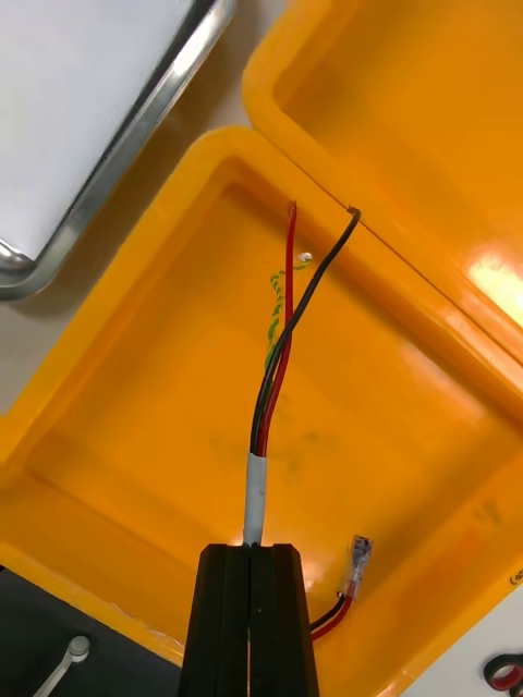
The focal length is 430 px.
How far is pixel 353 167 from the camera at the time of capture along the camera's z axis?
282 mm

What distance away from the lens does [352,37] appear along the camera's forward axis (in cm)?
26.2

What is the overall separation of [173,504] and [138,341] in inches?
5.33

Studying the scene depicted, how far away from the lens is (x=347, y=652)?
1.164 feet

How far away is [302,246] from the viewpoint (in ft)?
0.955

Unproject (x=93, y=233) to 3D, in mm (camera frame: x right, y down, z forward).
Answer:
(-107, -77, 290)

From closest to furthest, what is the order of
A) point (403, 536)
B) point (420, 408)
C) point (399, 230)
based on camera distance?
point (399, 230) → point (420, 408) → point (403, 536)

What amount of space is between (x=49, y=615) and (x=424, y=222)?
1.598 meters

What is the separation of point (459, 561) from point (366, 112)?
0.329 meters

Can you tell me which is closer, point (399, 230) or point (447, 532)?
point (399, 230)

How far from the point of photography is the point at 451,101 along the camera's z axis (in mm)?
273

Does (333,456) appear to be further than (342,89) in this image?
Yes

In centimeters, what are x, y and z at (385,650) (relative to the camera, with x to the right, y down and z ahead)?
(10.2, 23.3, 32.8)

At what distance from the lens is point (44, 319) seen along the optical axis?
304 mm

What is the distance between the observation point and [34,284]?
0.890ft

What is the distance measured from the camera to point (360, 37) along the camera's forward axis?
0.262 meters

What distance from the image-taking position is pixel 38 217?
0.925 feet

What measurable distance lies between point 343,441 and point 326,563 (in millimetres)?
114

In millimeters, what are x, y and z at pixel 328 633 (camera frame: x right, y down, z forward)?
(69, 256, 382)

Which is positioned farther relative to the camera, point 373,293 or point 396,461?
point 396,461

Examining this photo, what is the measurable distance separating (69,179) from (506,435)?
0.370 meters

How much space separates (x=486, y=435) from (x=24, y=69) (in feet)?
1.344

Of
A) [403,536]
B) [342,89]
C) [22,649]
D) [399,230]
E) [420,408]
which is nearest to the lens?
[399,230]
